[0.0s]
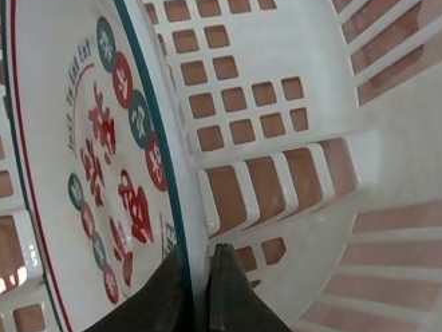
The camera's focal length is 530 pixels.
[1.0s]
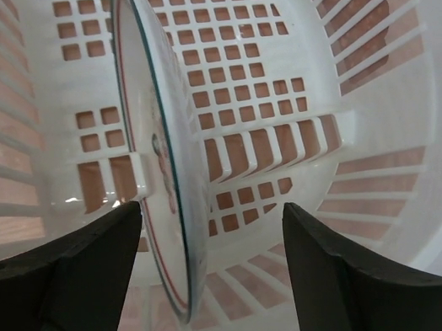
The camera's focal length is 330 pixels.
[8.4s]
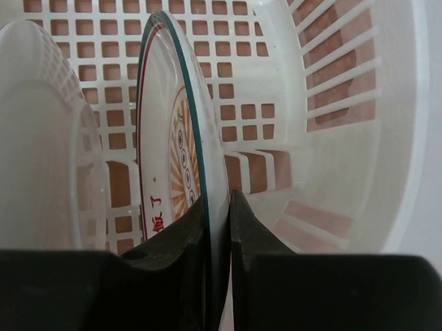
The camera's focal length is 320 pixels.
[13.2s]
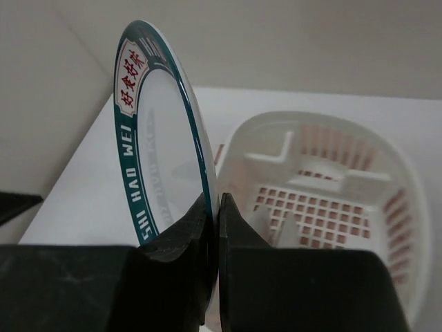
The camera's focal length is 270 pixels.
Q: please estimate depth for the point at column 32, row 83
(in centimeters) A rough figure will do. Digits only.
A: 73
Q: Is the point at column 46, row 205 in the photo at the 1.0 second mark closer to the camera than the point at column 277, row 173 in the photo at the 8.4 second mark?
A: Yes
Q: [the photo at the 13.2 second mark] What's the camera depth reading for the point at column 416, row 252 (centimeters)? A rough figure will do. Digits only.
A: 36
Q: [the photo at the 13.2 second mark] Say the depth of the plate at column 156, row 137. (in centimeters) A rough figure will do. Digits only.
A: 23
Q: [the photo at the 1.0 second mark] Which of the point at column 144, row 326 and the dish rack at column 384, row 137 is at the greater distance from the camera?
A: dish rack at column 384, row 137
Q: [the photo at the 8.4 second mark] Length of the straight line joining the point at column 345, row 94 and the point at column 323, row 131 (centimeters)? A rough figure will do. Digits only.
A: 4
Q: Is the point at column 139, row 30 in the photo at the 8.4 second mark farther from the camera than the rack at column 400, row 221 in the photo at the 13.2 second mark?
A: No
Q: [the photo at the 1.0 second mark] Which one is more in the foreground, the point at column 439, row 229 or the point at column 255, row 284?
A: point at column 439, row 229
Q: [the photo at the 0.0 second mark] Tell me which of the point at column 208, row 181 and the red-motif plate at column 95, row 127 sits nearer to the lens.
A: red-motif plate at column 95, row 127
